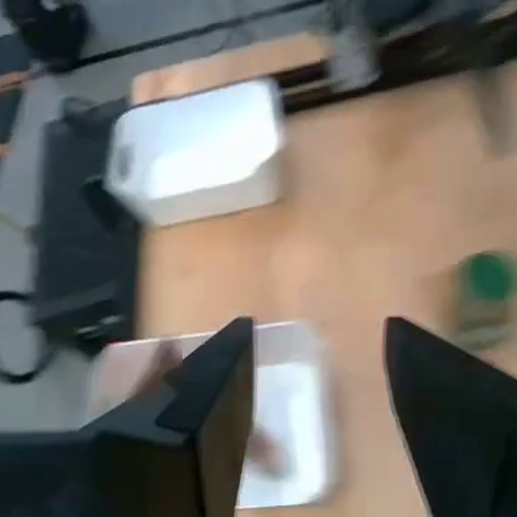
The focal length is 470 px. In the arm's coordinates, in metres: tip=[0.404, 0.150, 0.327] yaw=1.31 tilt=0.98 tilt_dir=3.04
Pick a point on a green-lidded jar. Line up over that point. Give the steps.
Green-lidded jar: pixel (490, 282)
Going straight down, the gripper lands at: (389, 514)
Error right in the image ≈ 0.098 m
Error up in the image ≈ 0.140 m
Image right, in the arm's axes = (cos(yaw), sin(yaw)) = (cos(1.31), sin(1.31)) = (0.258, 0.966)
Image up, in the arm's axes = (-sin(yaw), cos(yaw)) = (-0.966, 0.258)
Move = error right × image right + error up × image up = 0.098 × (0.258, 0.966) + 0.140 × (-0.966, 0.258) = (-0.110, 0.131) m
Target = tip + move = (0.404, 0.150) + (-0.110, 0.131) = (0.294, 0.281) m
Distance to move = √((-0.110)² + 0.131²) = 0.171 m
Lined up already (within 0.02 m)? 0.171 ≥ 0.02, so no
